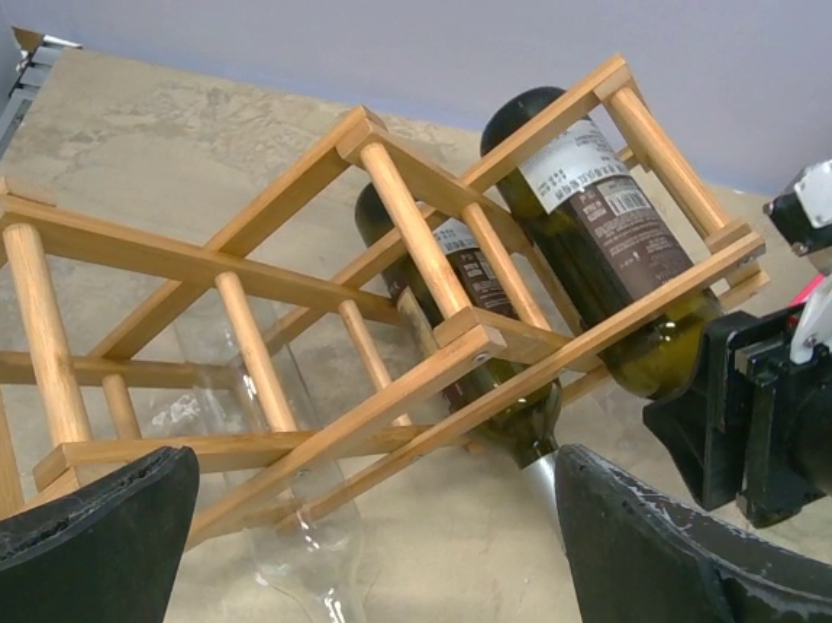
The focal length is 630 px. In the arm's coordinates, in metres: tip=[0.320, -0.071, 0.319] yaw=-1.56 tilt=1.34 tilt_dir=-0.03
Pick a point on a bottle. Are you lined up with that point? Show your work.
Bottle: pixel (587, 216)
Going straight down, the gripper lands at: (321, 594)
Gap right in the picture ≈ 0.134 m
Gap up in the picture ≈ 0.195 m
Picture right, in the arm's axes = (cos(yaw), sin(yaw)) = (cos(-1.56), sin(-1.56)) = (0.011, -1.000)
Picture up, in the arm's axes = (-sin(yaw), cos(yaw)) = (1.000, 0.011)
Move = gap right · picture right + gap up · picture up = 0.134 · (0.011, -1.000) + 0.195 · (1.000, 0.011) = (0.196, -0.132) m
Target = tip + move = (0.320, -0.071) + (0.196, -0.132) = (0.516, -0.203) m
Length of the move = √(0.196² + (-0.132)²) = 0.236 m
Lined up (within 0.02 m)? 0.236 ≥ 0.02, so no
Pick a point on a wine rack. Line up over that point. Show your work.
Wine rack: pixel (19, 231)
Going straight down, the gripper lands at: (321, 594)
Gap right in the picture ≈ -0.130 m
Gap up in the picture ≈ 0.104 m
Picture right, in the arm's axes = (cos(yaw), sin(yaw)) = (cos(-1.56), sin(-1.56)) = (0.011, -1.000)
Picture up, in the arm's axes = (-sin(yaw), cos(yaw)) = (1.000, 0.011)
Move = gap right · picture right + gap up · picture up = -0.130 · (0.011, -1.000) + 0.104 · (1.000, 0.011) = (0.103, 0.131) m
Target = tip + move = (0.320, -0.071) + (0.103, 0.131) = (0.423, 0.060) m
Length of the move = √(0.103² + 0.131²) = 0.167 m
Already lined up (within 0.02 m)? 0.167 ≥ 0.02, so no
